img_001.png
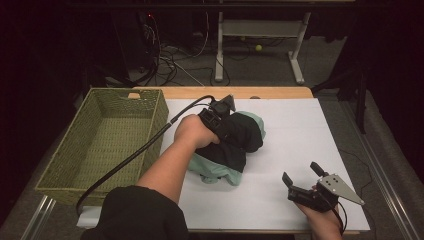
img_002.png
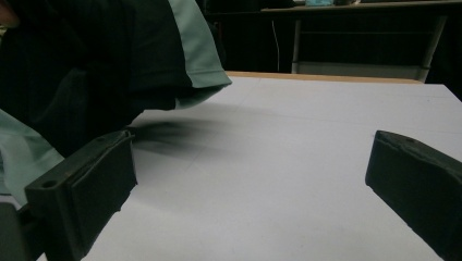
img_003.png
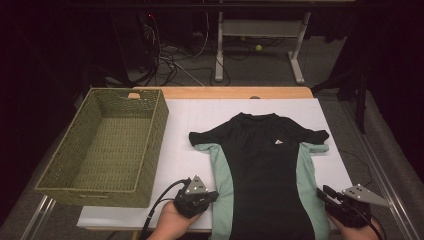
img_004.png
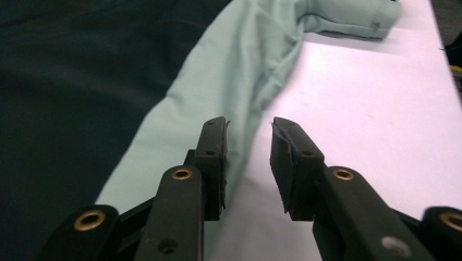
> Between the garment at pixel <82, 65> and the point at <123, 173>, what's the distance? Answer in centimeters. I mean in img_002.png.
16.6
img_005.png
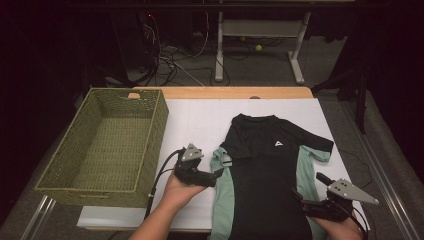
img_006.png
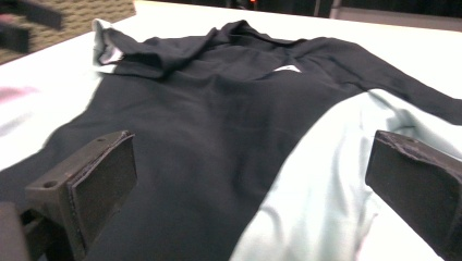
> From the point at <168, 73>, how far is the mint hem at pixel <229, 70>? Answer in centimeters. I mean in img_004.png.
4.0
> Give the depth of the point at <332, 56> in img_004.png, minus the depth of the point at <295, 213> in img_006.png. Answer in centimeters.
5.2
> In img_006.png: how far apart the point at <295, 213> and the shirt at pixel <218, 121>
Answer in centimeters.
9.7
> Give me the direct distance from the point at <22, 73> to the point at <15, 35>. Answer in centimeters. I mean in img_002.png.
3.0
